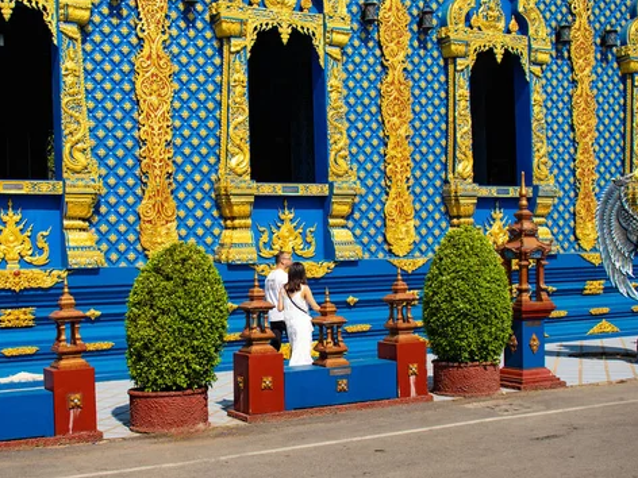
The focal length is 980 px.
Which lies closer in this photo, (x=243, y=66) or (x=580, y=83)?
(x=243, y=66)

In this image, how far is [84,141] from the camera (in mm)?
12417

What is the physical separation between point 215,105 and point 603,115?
7565 millimetres

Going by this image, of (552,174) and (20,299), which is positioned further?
(552,174)

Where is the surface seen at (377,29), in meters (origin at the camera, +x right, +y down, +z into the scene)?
(0.89, -3.17, 14.89)

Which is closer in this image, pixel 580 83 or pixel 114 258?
pixel 114 258

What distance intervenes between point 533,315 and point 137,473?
6.01 m

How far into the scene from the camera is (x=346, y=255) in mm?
14067

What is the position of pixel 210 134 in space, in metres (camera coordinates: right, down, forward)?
(-1.49, -1.43, 13.43)

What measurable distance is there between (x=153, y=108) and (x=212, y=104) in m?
0.90

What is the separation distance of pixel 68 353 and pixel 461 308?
14.0 feet

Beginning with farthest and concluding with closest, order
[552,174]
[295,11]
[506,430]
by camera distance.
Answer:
1. [552,174]
2. [295,11]
3. [506,430]

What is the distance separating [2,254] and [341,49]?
5712mm

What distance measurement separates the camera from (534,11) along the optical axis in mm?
16363

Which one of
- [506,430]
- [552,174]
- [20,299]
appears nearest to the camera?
[506,430]

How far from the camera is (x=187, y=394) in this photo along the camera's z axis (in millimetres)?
9116

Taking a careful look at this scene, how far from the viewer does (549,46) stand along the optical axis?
1654 centimetres

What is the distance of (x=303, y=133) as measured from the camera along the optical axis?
54.2ft

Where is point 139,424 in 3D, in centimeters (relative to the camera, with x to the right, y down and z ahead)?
(-166, 172, 911)

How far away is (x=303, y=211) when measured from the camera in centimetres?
1415

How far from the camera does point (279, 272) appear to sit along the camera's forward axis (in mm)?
11674

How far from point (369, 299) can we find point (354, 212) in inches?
51.0

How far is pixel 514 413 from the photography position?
981cm
